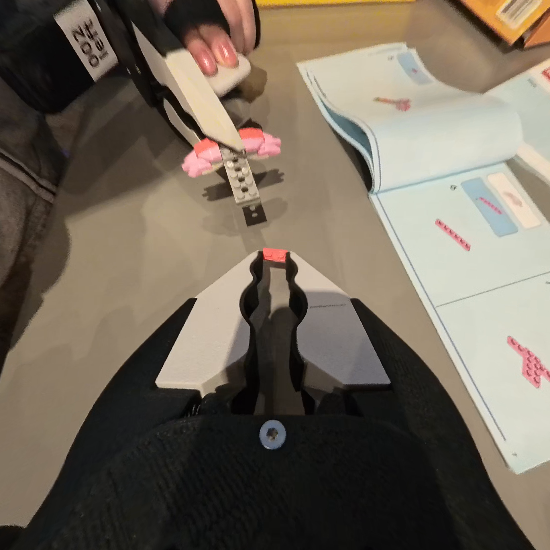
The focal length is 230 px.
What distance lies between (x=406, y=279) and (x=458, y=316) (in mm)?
41

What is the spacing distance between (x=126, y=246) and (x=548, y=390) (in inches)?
12.04

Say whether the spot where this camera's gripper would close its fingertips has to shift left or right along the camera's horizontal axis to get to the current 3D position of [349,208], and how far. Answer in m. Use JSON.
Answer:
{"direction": "right", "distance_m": 0.062}

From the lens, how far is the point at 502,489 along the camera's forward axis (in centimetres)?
12.8

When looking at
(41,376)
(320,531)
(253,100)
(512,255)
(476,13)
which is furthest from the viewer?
(476,13)

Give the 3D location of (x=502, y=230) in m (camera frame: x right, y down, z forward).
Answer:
(0.180, -0.035, 0.182)

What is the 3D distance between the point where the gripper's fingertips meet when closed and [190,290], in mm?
68

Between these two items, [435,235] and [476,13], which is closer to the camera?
[435,235]

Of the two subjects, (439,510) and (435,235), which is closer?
(439,510)

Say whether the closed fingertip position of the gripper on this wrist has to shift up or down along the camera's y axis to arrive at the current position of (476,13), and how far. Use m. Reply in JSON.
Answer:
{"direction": "up", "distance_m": 0.290}

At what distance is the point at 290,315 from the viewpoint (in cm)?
16.2

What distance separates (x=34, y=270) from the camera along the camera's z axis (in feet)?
0.571

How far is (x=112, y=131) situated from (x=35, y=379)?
0.218 metres

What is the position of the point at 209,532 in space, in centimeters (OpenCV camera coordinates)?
(-1.1, 4.3, 3.8)

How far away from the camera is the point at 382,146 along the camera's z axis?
0.574 feet

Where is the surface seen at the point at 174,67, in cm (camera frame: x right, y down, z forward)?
(-6.1, -12.5, 13.9)

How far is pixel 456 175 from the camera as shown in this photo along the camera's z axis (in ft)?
0.655

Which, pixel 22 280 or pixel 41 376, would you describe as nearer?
pixel 41 376

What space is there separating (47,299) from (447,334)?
282 mm

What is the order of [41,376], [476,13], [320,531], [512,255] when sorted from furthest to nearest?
[476,13] → [512,255] → [41,376] → [320,531]

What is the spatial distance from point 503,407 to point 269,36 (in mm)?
412

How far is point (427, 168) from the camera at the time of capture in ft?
0.610

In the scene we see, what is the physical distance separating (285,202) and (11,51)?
20.0 cm

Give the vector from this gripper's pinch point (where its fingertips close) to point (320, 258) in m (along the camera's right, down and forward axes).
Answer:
(0.035, 0.001, 0.024)

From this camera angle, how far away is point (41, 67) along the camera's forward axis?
0.531 feet

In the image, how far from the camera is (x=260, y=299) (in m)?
0.167

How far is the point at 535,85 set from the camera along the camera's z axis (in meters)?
0.230
